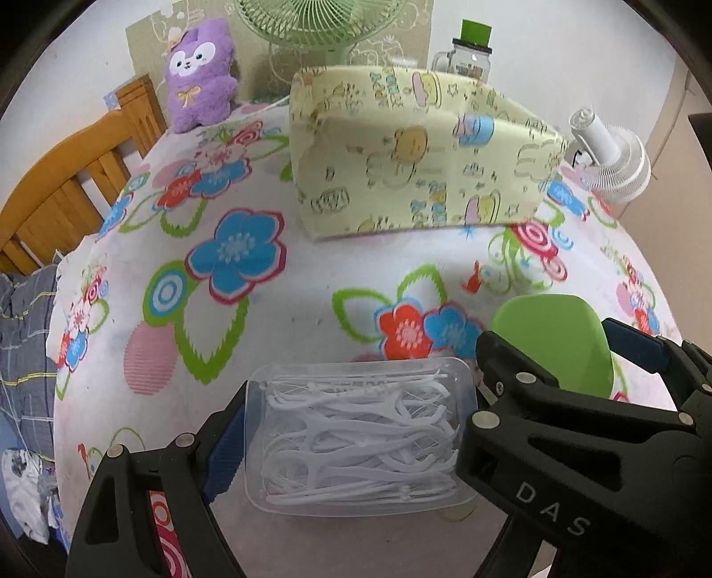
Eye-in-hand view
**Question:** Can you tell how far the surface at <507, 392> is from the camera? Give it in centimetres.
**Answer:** 7.7 cm from the camera.

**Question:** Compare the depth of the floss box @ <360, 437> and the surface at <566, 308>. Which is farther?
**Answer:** It would be the surface at <566, 308>.

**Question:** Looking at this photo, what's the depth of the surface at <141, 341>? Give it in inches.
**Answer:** 6.0 in, roughly.

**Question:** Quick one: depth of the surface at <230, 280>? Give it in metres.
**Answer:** About 0.177 m from the camera.

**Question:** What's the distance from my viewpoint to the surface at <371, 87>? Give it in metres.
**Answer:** It's about 0.201 m away.

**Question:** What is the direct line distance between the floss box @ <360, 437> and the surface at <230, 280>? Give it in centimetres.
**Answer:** It's about 14.1 cm.

